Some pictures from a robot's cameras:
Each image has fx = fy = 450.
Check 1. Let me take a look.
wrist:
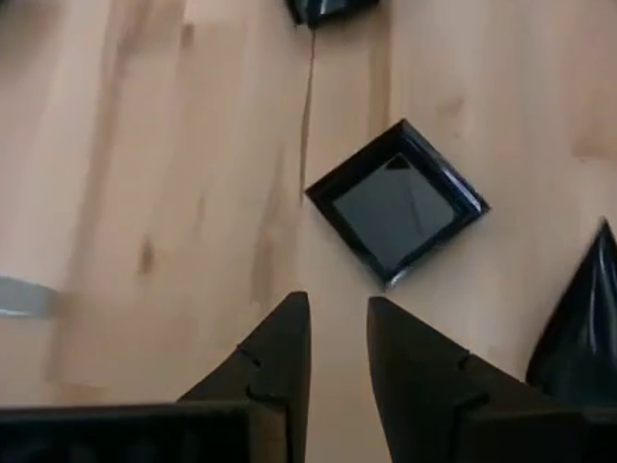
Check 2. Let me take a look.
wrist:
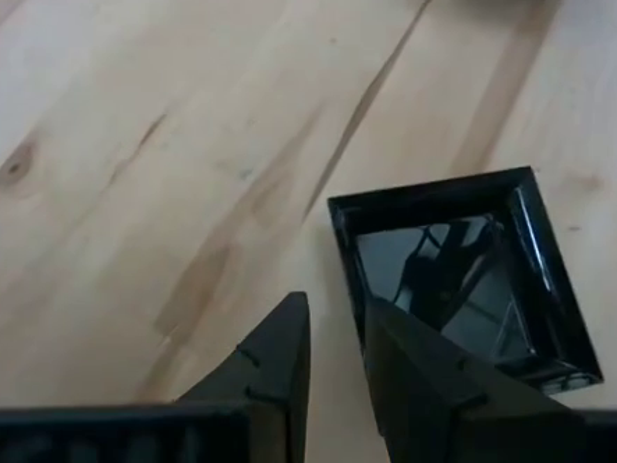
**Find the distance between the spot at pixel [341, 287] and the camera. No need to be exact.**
About 13 centimeters

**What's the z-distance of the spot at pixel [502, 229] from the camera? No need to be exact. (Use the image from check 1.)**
About 21 centimeters

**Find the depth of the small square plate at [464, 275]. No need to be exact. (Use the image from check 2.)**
About 14 centimeters

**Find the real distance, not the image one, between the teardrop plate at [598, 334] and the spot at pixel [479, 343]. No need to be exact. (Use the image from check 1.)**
About 5 centimeters

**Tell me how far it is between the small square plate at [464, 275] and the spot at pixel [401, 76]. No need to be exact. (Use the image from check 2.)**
About 7 centimeters

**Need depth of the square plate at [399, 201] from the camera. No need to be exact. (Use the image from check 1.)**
About 22 centimeters

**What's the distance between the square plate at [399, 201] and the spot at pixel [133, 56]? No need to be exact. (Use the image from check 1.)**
About 19 centimeters

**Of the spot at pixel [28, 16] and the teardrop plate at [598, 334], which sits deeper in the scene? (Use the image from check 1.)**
The spot at pixel [28, 16]

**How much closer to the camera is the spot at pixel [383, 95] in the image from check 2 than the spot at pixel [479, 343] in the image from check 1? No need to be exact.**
5 centimeters

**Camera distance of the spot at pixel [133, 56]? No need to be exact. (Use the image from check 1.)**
About 29 centimeters

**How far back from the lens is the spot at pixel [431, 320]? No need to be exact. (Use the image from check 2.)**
About 13 centimeters

